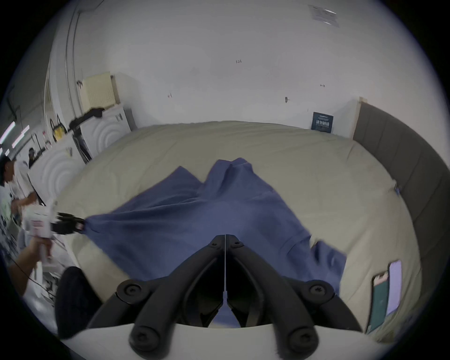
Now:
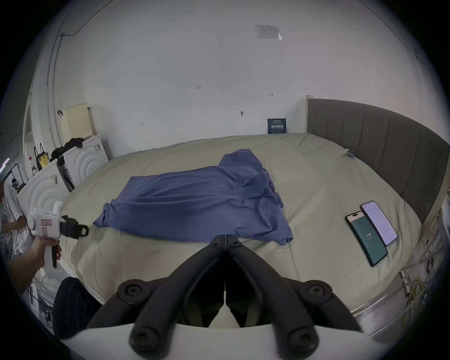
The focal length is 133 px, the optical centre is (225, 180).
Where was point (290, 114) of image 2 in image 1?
[339, 112]
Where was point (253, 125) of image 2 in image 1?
[297, 114]
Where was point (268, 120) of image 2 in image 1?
[314, 114]
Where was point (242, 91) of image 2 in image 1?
[290, 74]
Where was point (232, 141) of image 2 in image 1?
[272, 131]
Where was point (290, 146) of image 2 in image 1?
[339, 157]
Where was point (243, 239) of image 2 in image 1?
hidden
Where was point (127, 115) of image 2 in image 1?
[153, 85]
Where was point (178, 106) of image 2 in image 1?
[213, 80]
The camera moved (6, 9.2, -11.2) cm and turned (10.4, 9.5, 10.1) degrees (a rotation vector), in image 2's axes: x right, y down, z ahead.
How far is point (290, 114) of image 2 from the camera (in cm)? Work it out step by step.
Match in image 1: (339, 112)
Lens distortion: too large to triangulate
Depth ≈ 100.8 cm
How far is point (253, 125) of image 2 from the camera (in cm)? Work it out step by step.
Match in image 1: (297, 114)
Lens distortion: too large to triangulate
Depth ≈ 109.2 cm
